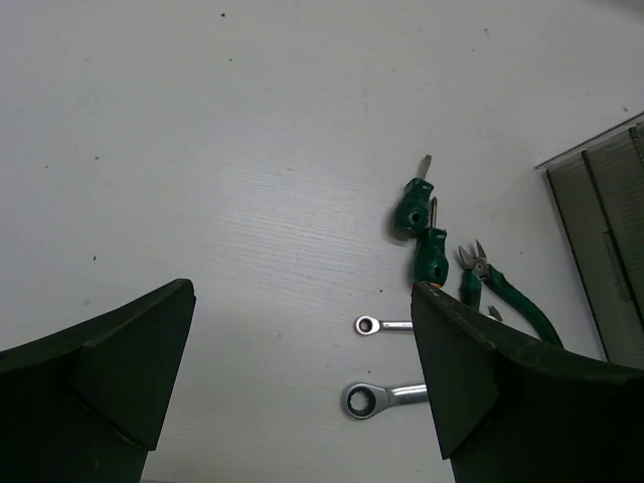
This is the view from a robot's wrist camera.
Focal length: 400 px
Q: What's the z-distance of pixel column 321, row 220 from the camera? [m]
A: 0.394
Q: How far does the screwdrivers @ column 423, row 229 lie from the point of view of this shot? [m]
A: 0.389
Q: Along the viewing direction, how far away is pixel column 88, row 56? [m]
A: 0.380
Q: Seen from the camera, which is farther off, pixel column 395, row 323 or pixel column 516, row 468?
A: pixel column 395, row 323
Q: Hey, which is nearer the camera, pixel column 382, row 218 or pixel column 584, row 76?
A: pixel column 382, row 218
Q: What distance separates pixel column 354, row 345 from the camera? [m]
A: 0.378
